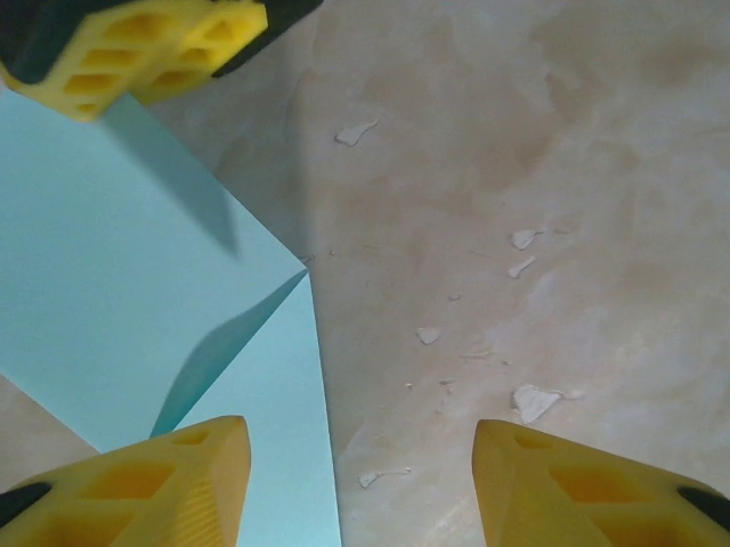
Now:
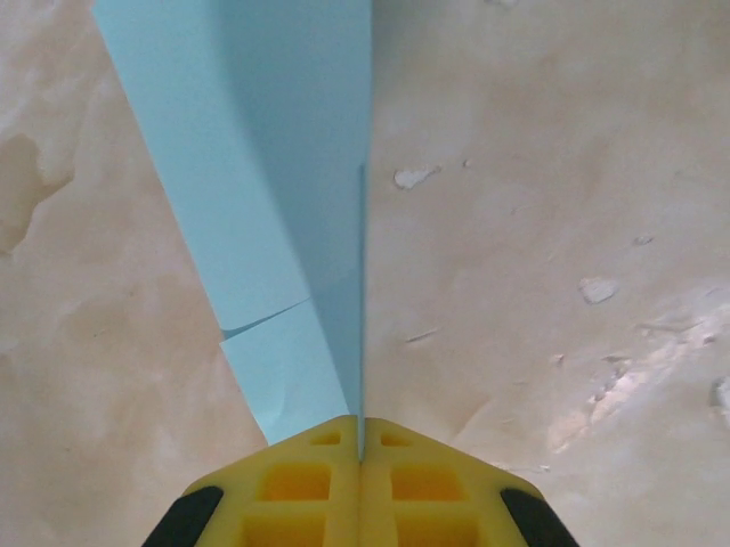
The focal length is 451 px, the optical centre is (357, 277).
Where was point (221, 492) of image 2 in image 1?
on the gripper
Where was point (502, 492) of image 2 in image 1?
on the gripper
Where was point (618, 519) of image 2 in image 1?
[462, 500]
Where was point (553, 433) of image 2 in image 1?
[411, 442]
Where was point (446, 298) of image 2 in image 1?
[326, 349]
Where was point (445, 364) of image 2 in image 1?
[329, 399]
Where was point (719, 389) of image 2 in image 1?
[514, 396]
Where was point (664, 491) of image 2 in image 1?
hidden
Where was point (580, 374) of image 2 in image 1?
[424, 396]
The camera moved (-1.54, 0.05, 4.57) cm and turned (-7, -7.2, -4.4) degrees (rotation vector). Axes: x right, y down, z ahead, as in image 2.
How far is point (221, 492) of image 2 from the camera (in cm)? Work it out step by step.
Same point in image 1: it moves with the camera, so can't triangulate
Estimated depth ≈ 6.4 cm
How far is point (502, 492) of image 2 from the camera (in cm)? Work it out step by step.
Same point in image 1: it moves with the camera, so can't triangulate
Estimated depth ≈ 6.4 cm
